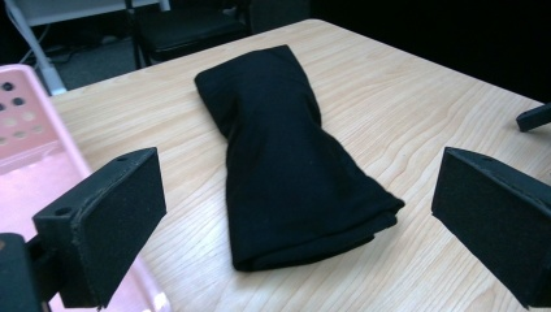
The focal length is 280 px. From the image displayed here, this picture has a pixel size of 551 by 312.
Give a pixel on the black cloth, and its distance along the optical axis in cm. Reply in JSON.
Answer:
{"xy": [290, 170], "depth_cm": 22.1}

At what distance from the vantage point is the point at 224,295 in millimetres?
198

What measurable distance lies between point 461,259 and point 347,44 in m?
0.41

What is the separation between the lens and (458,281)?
0.695 feet

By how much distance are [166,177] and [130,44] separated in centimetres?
202.2

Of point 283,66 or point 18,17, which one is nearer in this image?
point 283,66

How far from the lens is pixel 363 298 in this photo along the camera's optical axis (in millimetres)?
200

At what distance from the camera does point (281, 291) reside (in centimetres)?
20.2

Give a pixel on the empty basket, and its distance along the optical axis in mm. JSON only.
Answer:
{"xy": [26, 148], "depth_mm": 285}

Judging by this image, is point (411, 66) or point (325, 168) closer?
point (325, 168)

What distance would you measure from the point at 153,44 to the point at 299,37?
651 mm

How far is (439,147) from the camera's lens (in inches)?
12.68

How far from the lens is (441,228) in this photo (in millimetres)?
244

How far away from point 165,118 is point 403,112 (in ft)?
0.99

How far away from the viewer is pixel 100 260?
0.06m

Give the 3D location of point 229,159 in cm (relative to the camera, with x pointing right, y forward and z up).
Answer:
(-4.3, 26.3, -0.3)

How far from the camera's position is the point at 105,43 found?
192.6 cm

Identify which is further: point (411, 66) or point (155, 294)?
point (411, 66)

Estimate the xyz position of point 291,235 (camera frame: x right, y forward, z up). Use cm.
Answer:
(1.2, 20.3, -5.7)
